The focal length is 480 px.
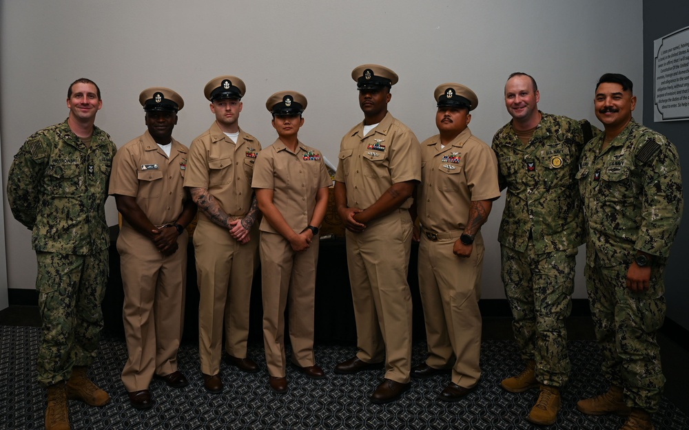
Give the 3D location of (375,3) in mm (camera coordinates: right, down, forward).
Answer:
(270, -1829, 4152)

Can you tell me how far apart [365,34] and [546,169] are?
2246 millimetres

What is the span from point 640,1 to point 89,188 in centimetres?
442

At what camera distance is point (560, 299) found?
261 cm

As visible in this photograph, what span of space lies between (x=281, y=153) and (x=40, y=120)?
9.66 ft

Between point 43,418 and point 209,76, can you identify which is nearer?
point 43,418

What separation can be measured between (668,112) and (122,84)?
15.0 ft

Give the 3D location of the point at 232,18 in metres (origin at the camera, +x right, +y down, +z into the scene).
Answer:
(-0.99, -1.73, 4.25)

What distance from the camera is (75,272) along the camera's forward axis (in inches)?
104

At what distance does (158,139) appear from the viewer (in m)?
2.84

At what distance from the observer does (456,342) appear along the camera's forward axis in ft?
9.24

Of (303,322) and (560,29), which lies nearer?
(303,322)

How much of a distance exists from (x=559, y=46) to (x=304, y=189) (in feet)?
8.89

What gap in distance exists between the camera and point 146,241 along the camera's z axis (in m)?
2.77

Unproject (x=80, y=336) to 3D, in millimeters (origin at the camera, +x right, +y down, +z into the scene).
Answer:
(-1541, 713, 2818)

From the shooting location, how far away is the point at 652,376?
2328 millimetres

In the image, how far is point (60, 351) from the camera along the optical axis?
2.58 meters

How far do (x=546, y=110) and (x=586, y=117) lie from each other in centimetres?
35

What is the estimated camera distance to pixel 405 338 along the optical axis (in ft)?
9.39

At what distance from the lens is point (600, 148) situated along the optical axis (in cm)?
248

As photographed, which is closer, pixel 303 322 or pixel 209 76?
pixel 303 322
